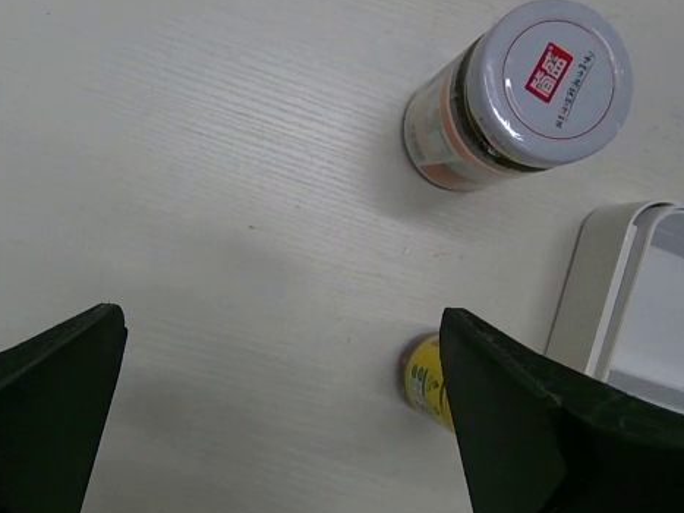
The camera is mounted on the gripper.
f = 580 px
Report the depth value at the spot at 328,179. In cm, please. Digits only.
29.4

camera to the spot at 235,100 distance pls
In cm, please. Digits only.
28.5

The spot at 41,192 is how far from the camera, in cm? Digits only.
26.7

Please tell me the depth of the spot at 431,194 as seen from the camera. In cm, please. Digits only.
30.5

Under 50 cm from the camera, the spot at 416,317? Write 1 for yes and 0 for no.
1

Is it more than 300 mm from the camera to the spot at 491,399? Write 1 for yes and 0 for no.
0

